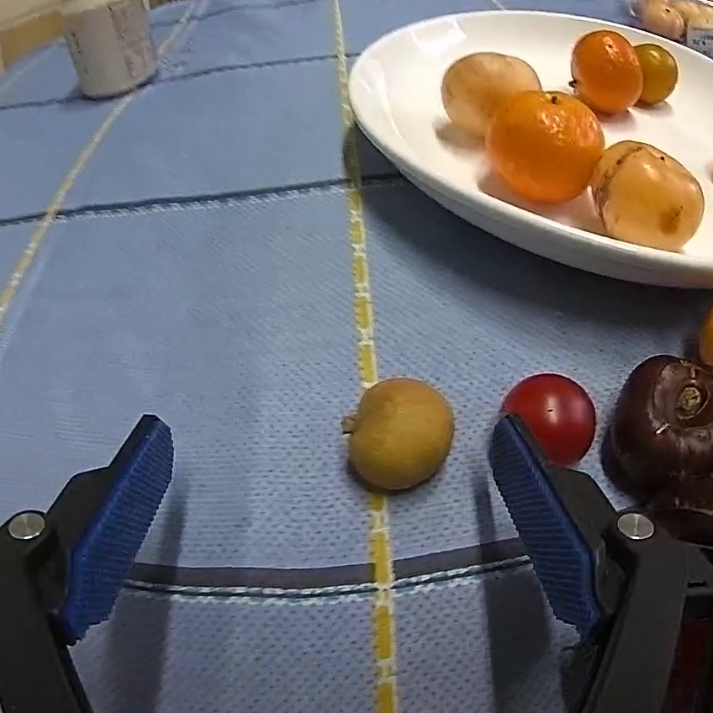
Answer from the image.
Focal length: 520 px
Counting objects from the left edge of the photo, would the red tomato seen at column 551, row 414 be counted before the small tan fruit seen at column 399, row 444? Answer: No
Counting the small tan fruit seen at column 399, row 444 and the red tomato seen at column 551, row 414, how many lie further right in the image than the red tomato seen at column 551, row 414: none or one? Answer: None
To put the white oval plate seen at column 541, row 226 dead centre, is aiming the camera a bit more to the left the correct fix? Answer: No
